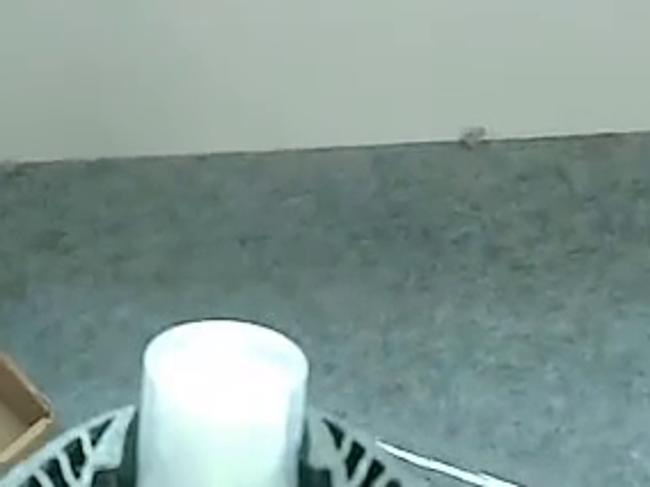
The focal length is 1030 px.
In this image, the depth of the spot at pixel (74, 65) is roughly 54 cm.
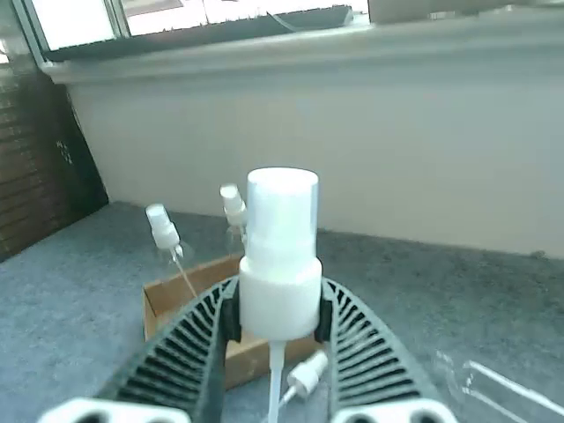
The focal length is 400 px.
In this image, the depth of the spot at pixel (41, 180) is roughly 68 cm.
